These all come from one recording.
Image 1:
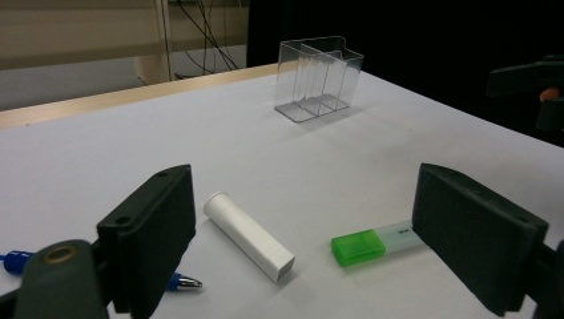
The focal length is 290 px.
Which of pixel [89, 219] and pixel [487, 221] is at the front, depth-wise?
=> pixel [487, 221]
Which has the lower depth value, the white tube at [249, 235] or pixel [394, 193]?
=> the white tube at [249, 235]
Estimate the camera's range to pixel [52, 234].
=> around 23.1 centimetres
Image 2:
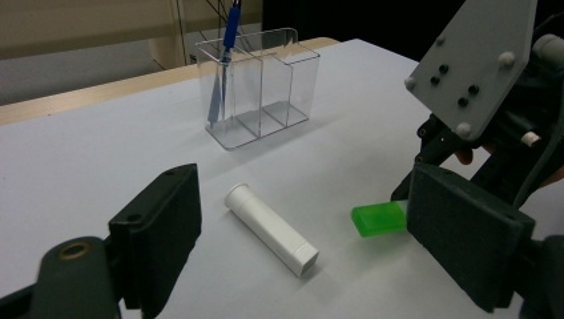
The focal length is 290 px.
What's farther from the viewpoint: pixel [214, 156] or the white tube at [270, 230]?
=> pixel [214, 156]
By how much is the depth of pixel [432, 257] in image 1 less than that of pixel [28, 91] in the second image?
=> 142.2 centimetres
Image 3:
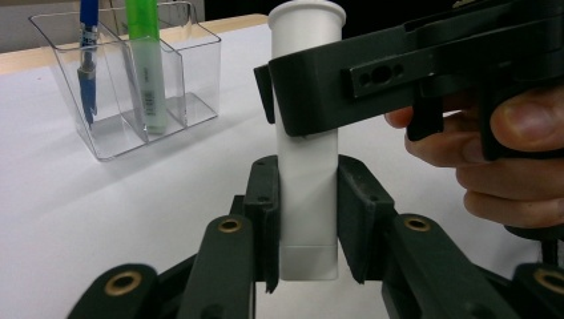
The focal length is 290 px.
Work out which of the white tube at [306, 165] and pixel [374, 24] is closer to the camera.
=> the white tube at [306, 165]
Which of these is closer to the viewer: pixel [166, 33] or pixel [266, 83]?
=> pixel [266, 83]
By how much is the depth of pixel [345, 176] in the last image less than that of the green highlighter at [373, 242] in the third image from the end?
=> 16.1 centimetres
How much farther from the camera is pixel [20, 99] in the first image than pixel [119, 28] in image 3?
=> 145.0 centimetres
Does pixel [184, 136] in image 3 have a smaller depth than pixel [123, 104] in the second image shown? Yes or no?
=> yes
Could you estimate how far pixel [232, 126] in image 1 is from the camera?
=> around 39.9 centimetres
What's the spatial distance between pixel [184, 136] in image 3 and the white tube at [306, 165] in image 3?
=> around 23.5 centimetres
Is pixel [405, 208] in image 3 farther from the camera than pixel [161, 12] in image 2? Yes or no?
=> no
